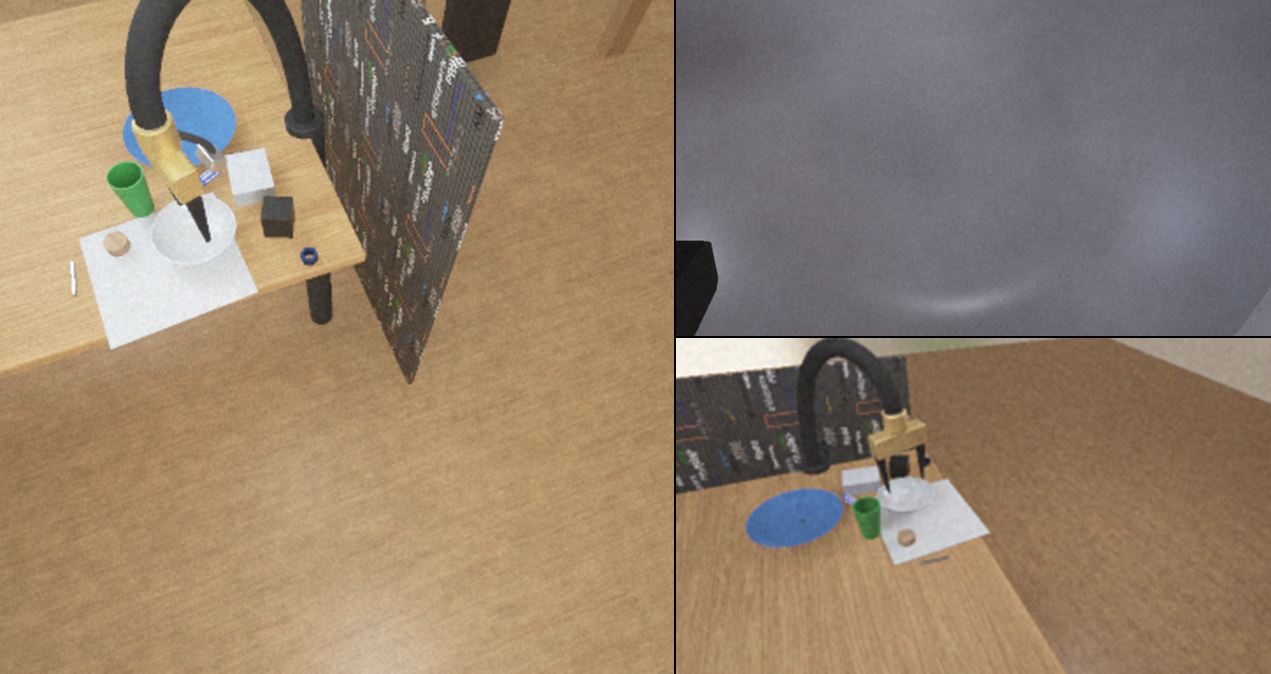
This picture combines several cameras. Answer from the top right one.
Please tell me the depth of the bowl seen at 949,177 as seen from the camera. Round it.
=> Roughly 0.17 m from the viewpoint.
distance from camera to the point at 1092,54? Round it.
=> The point at 1092,54 sits about 0.16 m away.
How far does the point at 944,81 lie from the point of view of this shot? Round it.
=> 0.16 m.
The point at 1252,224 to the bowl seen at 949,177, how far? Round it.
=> Looks like 0.08 m.
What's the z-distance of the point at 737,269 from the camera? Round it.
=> The depth is 0.17 m.
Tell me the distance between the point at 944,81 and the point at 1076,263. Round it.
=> Looks like 0.07 m.
